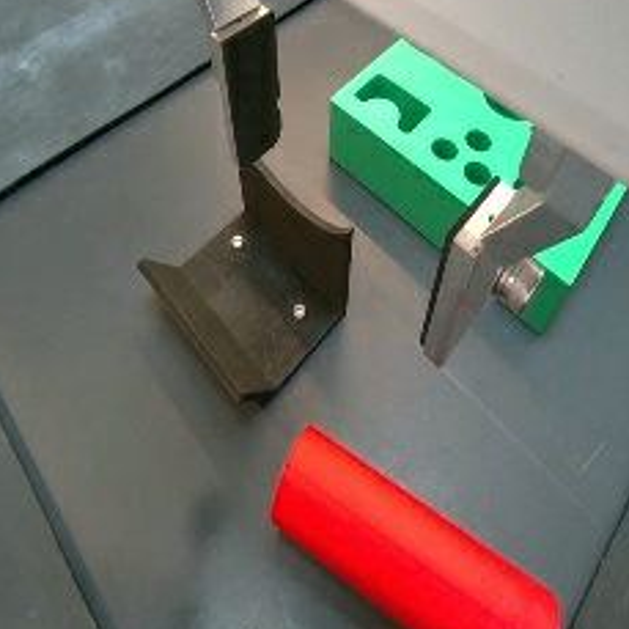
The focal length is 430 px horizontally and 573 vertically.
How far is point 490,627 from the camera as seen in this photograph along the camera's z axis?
0.685ft

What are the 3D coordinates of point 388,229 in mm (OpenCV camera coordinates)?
(66, -57, 383)

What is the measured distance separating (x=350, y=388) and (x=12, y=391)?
0.248m

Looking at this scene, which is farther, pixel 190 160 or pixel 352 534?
pixel 190 160

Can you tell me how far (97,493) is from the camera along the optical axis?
0.929 feet

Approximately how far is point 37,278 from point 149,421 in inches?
5.93

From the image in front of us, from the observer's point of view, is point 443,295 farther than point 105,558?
No

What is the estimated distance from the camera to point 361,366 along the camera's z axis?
0.324 m

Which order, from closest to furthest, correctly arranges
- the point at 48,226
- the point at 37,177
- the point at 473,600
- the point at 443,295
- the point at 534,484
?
1. the point at 443,295
2. the point at 473,600
3. the point at 534,484
4. the point at 48,226
5. the point at 37,177

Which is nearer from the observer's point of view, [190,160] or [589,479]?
[589,479]

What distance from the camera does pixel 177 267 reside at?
1.157ft

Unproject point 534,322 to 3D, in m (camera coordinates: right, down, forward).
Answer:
(0.172, 0.005, 0.332)

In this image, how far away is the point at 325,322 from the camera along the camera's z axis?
33.2 cm

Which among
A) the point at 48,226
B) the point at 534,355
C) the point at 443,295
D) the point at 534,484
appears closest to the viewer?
the point at 443,295

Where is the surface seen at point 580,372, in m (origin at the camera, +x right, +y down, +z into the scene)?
(0.202, 0.033, 0.321)

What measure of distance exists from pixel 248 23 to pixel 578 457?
29.3 cm

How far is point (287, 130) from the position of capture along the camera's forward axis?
1.446 ft

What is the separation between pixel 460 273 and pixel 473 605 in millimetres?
158

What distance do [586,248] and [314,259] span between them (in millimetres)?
200

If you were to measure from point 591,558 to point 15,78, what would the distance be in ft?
1.799

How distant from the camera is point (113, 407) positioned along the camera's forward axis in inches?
12.16

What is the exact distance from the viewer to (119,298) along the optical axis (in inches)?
13.80

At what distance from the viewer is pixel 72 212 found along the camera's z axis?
0.392 metres
